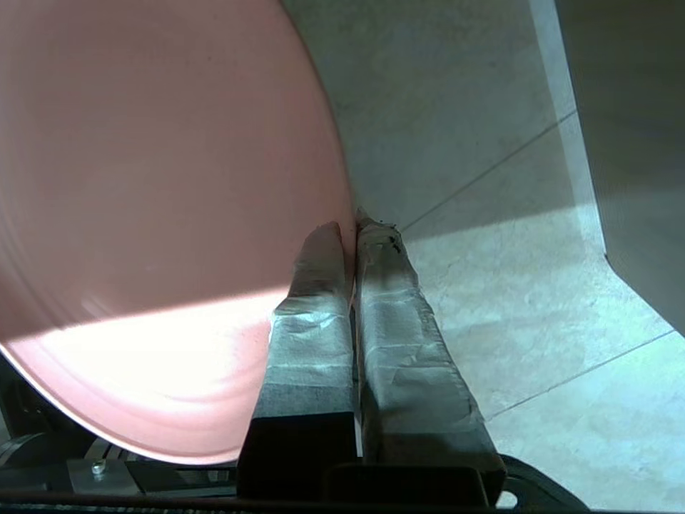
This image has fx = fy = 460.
Say which is more distant from the camera: the spot at pixel (70, 32) or the spot at pixel (11, 235).
spot at pixel (11, 235)
Quick one: depth of the spot at pixel (359, 28), in millimetres?
559
Order the spot at pixel (254, 61) and the spot at pixel (175, 410) by distance to the camera: which is closest?
spot at pixel (254, 61)
Need to know the nearer one: the spot at pixel (48, 272) or the spot at pixel (285, 107).
spot at pixel (285, 107)
Any idea how far the spot at pixel (254, 61) is from the spot at pixel (70, 32), in millimetres?
73
